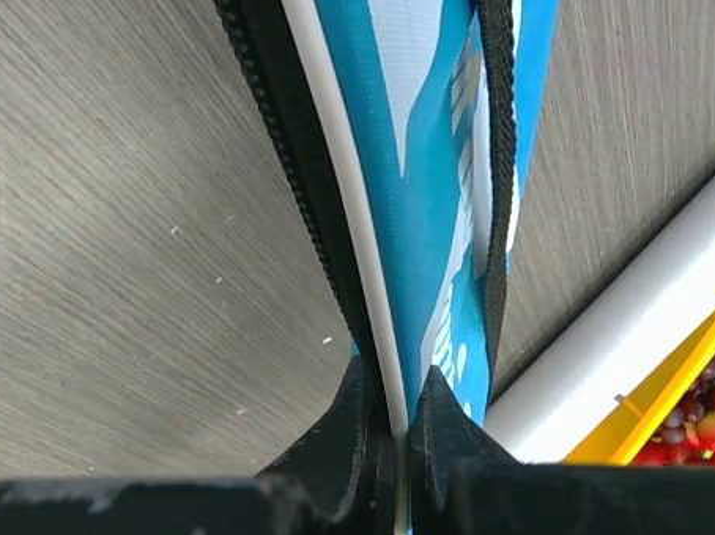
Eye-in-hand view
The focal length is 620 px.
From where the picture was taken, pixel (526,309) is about 41.3 centimeters away.
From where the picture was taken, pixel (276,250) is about 29.0 centimeters away.
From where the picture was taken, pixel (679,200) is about 42.1 centimeters away.
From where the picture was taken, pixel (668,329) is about 39.9 centimeters away.
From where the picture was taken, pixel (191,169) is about 24.8 centimeters away.
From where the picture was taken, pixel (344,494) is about 7.3 centimeters away.
